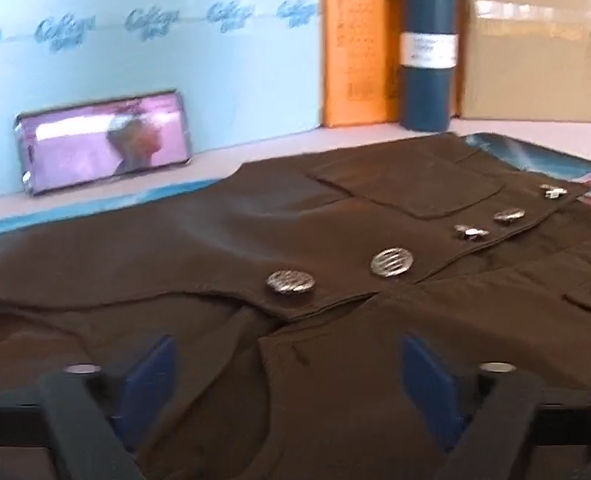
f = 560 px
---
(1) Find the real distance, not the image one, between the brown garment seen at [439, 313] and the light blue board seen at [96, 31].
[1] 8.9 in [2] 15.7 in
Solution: 2
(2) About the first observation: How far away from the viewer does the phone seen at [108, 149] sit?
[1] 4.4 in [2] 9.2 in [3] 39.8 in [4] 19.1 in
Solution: 4
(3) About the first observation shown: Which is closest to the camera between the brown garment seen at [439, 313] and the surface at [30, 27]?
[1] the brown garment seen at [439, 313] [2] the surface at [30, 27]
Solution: 1
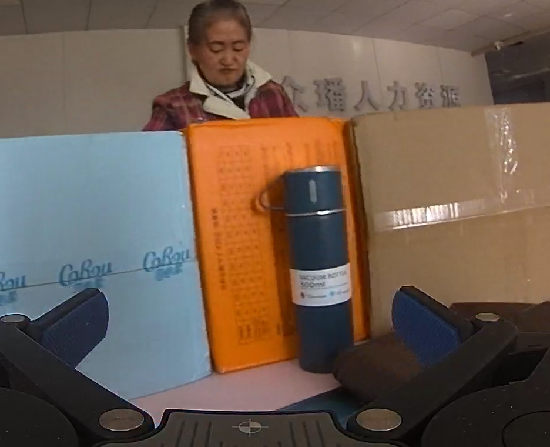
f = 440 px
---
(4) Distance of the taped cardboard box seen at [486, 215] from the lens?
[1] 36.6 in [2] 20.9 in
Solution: 2
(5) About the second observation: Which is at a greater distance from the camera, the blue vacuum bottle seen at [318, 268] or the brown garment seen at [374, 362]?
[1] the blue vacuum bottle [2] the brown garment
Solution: 1
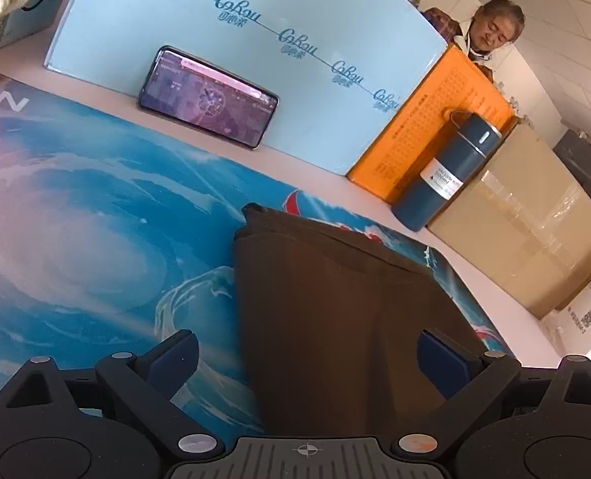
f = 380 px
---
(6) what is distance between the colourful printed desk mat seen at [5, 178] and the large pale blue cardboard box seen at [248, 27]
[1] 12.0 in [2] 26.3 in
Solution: 1
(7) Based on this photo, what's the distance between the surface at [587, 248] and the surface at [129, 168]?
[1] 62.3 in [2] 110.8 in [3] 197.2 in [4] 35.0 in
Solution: 4
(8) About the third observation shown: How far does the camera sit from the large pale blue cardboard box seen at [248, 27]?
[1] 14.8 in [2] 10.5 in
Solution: 1
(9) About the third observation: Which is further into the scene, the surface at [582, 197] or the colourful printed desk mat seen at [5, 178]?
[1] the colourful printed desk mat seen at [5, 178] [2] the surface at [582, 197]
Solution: 2
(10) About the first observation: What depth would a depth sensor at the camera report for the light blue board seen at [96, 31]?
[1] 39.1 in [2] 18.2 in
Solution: 2
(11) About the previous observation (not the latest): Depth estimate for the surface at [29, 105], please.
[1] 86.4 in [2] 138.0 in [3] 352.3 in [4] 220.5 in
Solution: 2
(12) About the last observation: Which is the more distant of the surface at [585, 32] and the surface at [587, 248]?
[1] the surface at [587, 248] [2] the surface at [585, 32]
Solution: 2
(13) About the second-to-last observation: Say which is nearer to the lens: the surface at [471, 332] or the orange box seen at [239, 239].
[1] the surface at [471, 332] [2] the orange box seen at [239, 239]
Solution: 1
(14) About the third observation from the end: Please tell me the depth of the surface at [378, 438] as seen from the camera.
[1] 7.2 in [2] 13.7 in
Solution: 1
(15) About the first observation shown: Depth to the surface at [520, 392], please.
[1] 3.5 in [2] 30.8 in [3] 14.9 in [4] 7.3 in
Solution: 1
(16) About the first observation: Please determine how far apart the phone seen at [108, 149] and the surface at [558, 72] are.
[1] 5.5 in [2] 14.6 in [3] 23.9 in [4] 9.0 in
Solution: 3
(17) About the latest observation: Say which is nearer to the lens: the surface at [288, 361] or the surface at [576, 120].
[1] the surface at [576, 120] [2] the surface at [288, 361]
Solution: 2
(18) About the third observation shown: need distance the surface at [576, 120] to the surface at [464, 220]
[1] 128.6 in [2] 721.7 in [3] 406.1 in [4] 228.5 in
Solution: 4
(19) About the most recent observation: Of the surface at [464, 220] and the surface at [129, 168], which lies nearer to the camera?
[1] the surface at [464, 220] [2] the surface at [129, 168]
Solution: 2
